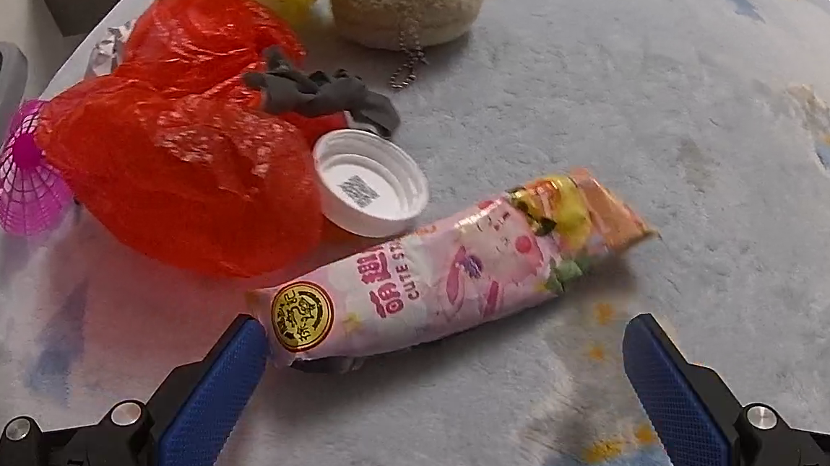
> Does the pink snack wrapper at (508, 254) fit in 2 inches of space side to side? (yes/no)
Yes.
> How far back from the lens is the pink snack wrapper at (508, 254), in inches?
5.1 inches.
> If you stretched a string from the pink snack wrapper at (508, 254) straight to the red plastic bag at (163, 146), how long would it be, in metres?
0.100 metres.
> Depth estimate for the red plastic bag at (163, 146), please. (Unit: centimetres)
9.2 centimetres.
